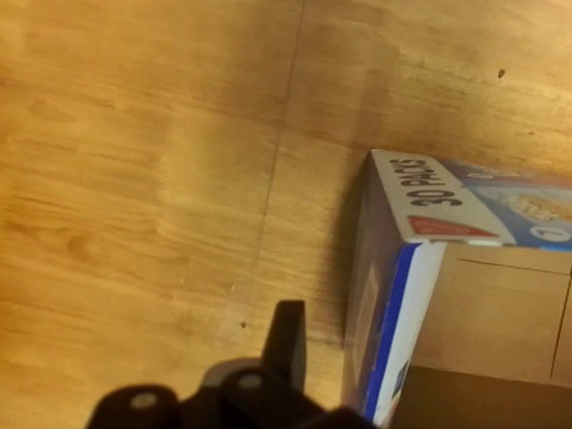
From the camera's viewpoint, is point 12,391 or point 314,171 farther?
point 12,391

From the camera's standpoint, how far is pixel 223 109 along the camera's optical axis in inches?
16.99

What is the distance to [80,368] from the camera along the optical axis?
18.93 inches

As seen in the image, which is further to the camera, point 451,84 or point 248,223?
point 248,223

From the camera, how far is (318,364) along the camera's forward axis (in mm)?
457

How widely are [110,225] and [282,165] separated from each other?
135 mm

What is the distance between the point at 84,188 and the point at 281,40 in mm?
178

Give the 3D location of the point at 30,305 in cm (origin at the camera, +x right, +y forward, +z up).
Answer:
(-19.2, 47.5, -7.0)

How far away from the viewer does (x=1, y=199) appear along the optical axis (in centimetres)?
46.2

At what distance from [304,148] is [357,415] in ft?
1.132

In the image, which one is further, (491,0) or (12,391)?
(12,391)

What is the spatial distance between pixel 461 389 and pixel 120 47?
1.119ft

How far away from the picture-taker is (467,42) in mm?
404

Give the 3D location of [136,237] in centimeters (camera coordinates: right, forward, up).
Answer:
(-10.9, 45.6, -1.8)

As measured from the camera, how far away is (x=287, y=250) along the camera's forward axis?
0.444 metres

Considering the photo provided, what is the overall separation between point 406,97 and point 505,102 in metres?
0.070

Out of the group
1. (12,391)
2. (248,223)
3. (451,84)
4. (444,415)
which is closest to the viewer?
(444,415)

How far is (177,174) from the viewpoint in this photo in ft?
1.456

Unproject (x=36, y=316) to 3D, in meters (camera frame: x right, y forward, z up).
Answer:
(-0.189, 0.477, -0.078)

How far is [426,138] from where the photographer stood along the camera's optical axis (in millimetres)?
419

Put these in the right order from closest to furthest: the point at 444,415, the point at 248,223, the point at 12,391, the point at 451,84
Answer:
the point at 444,415, the point at 451,84, the point at 248,223, the point at 12,391

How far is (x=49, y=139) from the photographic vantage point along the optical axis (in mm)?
449

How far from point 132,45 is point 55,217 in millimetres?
137
